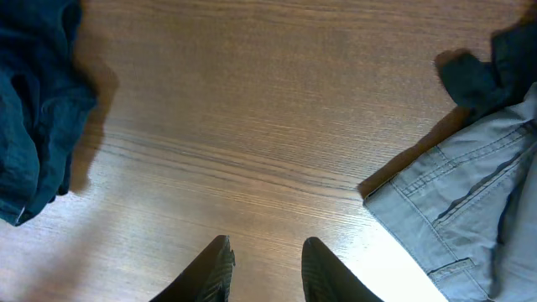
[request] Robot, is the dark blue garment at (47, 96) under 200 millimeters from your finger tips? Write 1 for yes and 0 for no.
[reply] 0
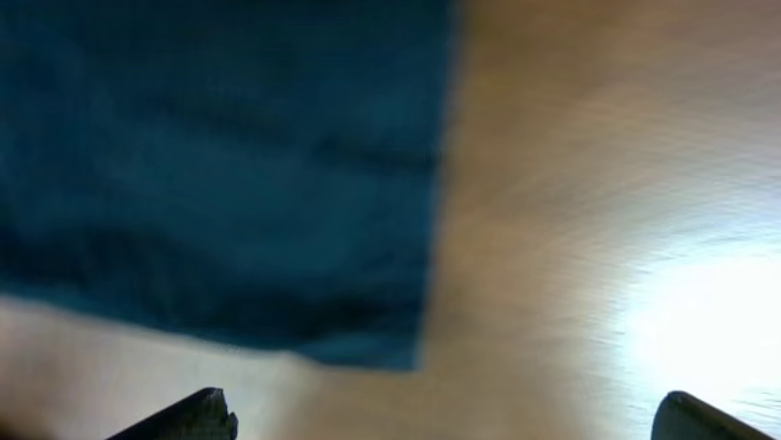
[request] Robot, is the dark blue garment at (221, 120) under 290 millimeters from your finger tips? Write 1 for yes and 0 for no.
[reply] 1
